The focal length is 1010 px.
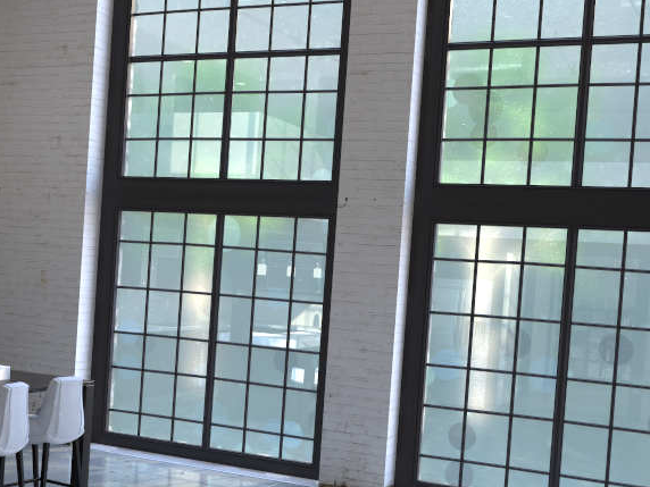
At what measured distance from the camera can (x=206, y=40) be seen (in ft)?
29.8

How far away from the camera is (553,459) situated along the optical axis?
25.3 ft

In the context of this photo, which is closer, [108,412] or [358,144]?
[358,144]

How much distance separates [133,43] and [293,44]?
5.39ft

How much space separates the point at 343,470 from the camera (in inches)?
316

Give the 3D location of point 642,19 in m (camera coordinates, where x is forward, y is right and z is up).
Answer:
(7.69, 2.31, 1.63)

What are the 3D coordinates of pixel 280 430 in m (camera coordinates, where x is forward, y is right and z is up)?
(8.61, -0.39, -1.62)

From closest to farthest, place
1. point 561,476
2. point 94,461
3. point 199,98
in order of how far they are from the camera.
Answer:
point 561,476 < point 94,461 < point 199,98

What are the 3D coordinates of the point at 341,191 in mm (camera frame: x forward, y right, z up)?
(8168, 127, 417)

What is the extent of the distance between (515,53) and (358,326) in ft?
8.00

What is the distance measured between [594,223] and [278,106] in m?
2.83

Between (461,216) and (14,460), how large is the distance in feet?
13.7

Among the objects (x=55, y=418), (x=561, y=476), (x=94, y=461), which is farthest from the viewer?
(x=94, y=461)

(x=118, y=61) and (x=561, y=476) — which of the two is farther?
(x=118, y=61)

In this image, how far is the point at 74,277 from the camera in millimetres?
9114

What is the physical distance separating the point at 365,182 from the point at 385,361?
1.43 m

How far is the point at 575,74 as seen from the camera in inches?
309

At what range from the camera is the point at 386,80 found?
8073 mm

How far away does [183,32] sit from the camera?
9167 millimetres

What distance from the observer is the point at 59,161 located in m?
9.24

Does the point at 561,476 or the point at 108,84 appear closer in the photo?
the point at 561,476

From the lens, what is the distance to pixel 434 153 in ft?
26.8

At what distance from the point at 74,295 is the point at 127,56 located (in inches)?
89.7
